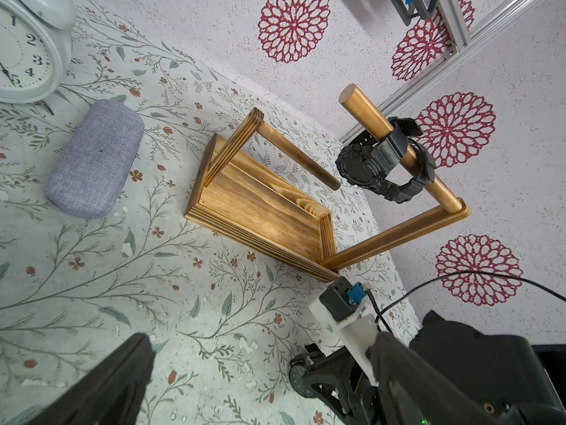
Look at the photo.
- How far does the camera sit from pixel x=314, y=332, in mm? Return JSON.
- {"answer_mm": 384}
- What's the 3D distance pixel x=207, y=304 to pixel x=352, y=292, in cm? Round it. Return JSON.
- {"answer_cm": 17}
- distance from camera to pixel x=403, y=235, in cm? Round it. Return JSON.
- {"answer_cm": 39}
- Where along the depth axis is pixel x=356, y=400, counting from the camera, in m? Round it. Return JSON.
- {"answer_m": 0.25}
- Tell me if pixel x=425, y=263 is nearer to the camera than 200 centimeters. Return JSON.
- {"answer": true}
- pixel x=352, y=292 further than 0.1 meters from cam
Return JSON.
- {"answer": true}
